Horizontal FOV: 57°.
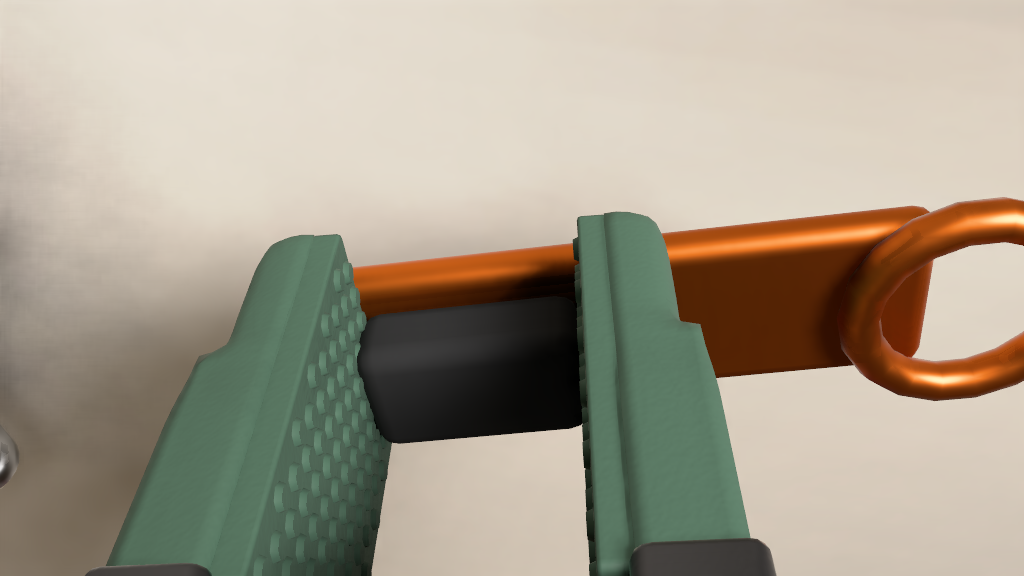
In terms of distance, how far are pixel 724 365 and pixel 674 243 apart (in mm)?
22

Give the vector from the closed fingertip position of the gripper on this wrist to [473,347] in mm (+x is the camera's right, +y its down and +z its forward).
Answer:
(0, 1, -11)

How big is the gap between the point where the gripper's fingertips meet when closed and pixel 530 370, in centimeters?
1.4

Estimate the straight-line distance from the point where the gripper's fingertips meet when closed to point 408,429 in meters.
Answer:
0.016

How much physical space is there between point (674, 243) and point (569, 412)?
0.027m

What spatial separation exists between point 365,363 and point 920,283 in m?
0.074

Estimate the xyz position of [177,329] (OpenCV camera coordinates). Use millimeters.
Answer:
(-79, 10, 220)

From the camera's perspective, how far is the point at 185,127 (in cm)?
18.6

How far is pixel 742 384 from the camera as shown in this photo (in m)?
0.229

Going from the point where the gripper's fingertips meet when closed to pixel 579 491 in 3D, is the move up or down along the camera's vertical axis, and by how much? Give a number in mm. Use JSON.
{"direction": "down", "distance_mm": 49}

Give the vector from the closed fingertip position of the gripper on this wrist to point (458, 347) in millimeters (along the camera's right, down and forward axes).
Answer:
(-2, 1, -11)

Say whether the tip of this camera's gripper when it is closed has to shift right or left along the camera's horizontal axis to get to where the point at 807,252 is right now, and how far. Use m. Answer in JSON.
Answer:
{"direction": "right", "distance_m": 0.043}

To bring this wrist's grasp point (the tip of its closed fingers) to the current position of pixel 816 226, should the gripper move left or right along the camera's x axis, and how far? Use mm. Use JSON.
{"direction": "right", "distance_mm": 44}

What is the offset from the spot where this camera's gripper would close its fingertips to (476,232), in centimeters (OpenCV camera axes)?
(-0.3, -1.8, 7.0)

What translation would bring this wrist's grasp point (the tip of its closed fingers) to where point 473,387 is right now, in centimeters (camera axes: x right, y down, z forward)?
(0.0, 0.7, -0.8)

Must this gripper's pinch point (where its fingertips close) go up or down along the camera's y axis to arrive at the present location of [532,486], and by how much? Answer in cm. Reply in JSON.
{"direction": "down", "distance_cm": 4.8}

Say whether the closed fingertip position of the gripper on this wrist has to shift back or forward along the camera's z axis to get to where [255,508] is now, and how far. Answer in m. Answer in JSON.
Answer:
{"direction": "back", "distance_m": 0.045}

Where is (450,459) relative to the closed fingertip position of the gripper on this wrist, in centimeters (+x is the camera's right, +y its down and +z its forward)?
(-1.1, 3.9, 11.7)

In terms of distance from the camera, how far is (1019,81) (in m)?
0.177

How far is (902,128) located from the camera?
183mm
